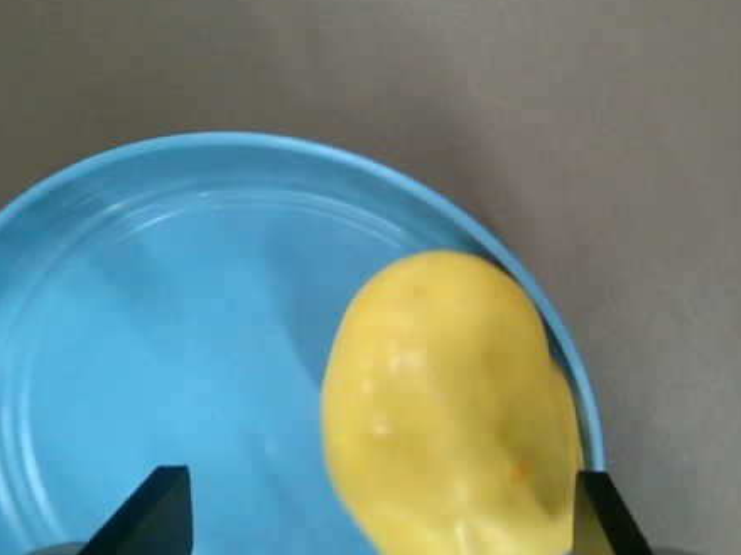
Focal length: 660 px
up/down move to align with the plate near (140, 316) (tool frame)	1.4 in up
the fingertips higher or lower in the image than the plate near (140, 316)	lower
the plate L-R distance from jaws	3.0 in left
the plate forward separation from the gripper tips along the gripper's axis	1.4 in
